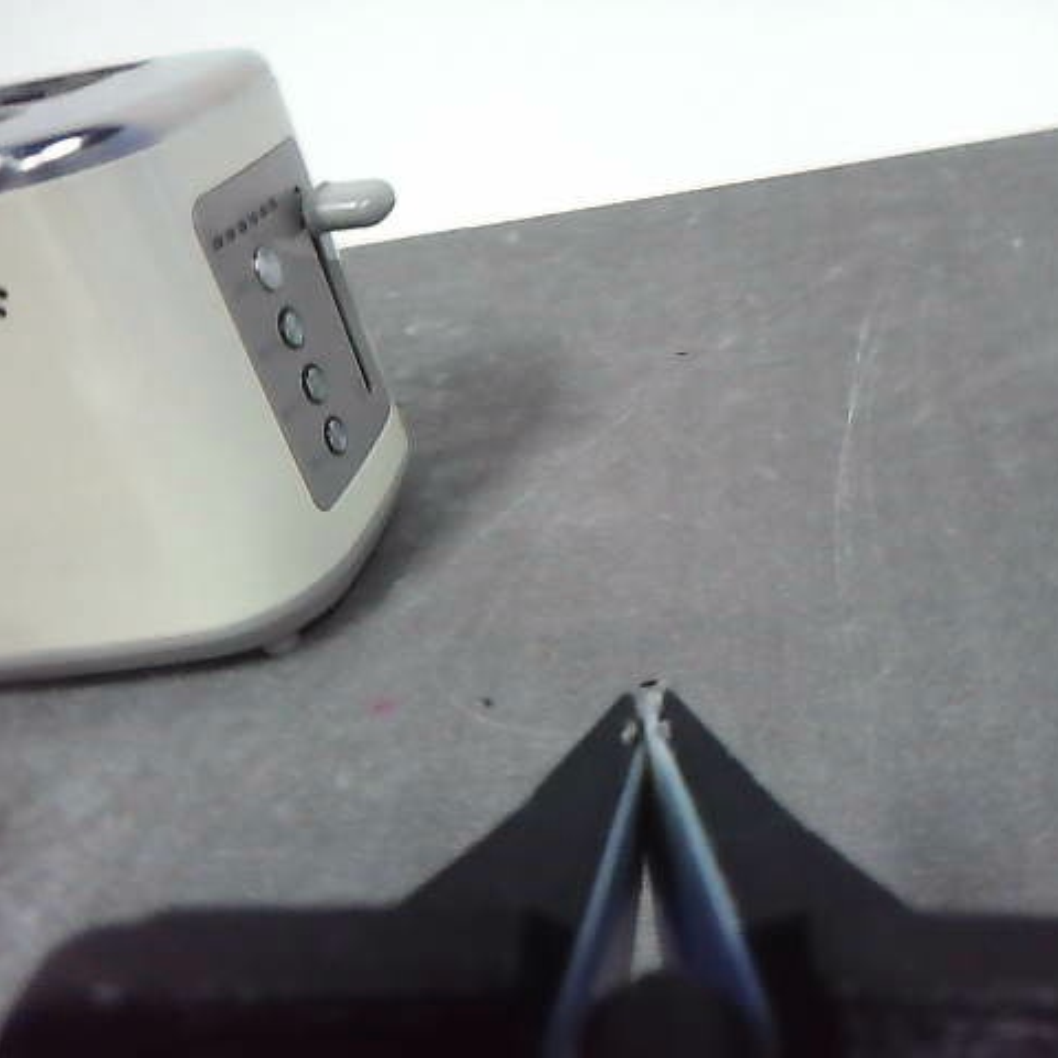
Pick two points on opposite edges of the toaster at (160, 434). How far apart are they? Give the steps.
Real span ≈ 20.1 cm
Endpoints: (138, 65), (175, 664)
Span in pixels = √((175 − 138)² + (664 − 65)²) = 600 px
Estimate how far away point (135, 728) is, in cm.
33.9
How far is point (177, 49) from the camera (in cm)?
69.3
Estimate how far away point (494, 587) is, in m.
0.37
